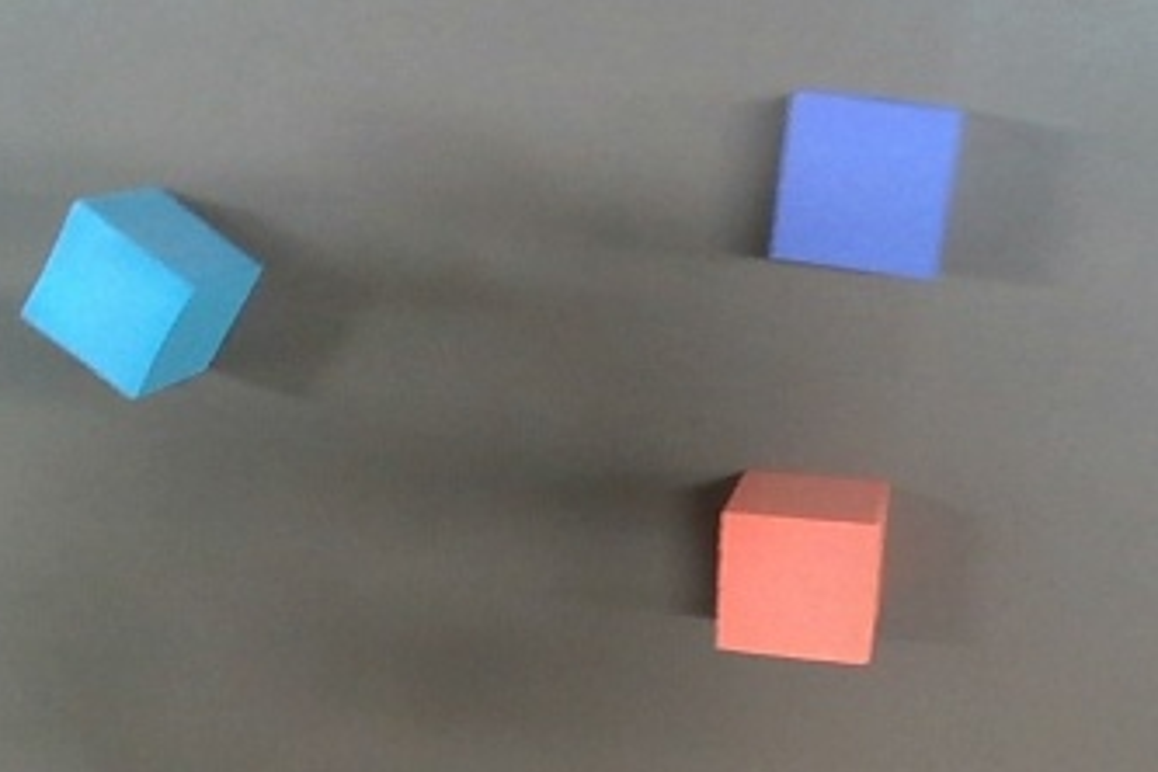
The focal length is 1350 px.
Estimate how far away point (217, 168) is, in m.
0.599
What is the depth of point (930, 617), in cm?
60.1
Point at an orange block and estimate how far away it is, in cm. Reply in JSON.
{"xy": [798, 565], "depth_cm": 54.0}
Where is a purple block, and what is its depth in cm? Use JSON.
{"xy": [867, 182], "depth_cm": 48.7}
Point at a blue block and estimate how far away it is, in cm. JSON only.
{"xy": [140, 293], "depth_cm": 54.4}
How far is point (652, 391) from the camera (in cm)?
59.3
